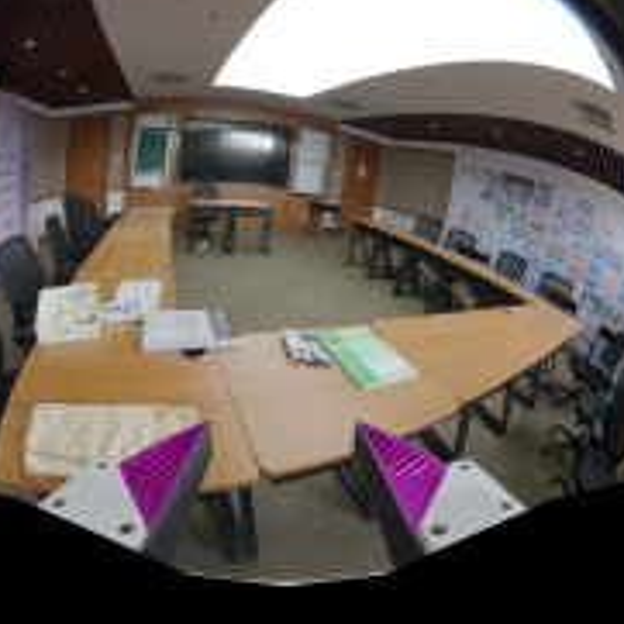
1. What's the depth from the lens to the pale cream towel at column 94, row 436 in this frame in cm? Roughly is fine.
~42 cm.
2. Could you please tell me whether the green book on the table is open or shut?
The green book is shut and lying flat on the table.
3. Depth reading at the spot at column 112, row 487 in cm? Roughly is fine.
~7 cm.
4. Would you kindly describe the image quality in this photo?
Slightly blurry, with wide-angle distortion
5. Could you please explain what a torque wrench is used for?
A torque wrench is used to tighten bolts or nuts to a specific torque.
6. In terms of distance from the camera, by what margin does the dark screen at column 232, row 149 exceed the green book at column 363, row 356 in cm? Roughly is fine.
~425 cm.
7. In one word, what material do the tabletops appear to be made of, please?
Wood
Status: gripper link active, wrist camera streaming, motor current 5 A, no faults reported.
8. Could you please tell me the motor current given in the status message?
It is 5 A.
